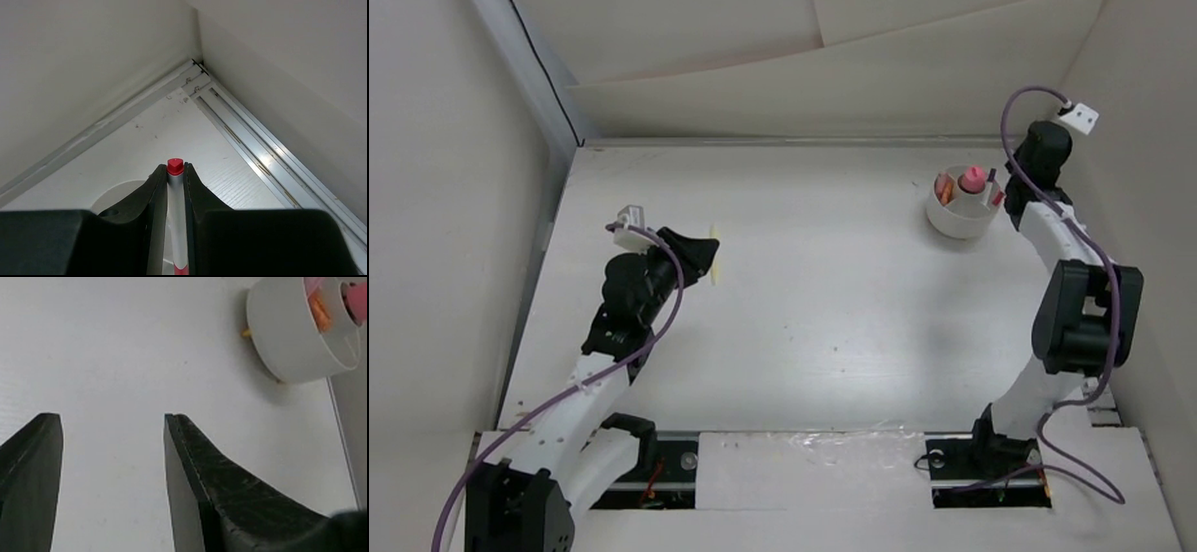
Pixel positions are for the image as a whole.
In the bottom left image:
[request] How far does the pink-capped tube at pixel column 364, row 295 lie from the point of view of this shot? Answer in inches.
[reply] ~24.1 in
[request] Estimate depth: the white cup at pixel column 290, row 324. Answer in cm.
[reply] ~61.4 cm
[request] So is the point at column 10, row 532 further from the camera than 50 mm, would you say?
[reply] yes
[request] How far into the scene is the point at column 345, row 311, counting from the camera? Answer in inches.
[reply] ~24.4 in
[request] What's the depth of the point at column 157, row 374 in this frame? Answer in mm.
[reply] ~506 mm
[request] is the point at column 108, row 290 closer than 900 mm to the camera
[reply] yes
